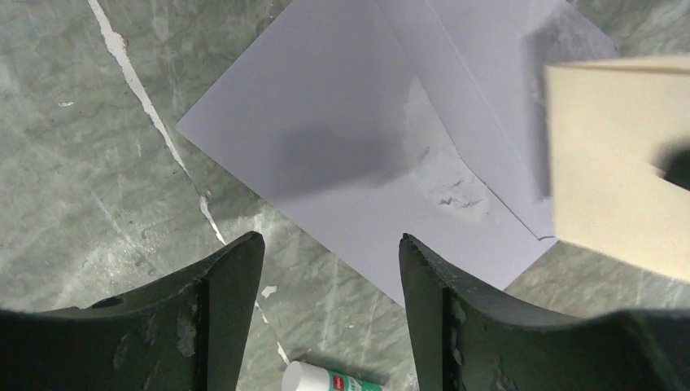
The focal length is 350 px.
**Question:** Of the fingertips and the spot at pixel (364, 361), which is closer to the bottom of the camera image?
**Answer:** the spot at pixel (364, 361)

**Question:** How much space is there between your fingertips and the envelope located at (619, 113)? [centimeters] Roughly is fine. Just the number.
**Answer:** 13

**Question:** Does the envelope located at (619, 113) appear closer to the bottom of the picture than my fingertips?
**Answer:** no

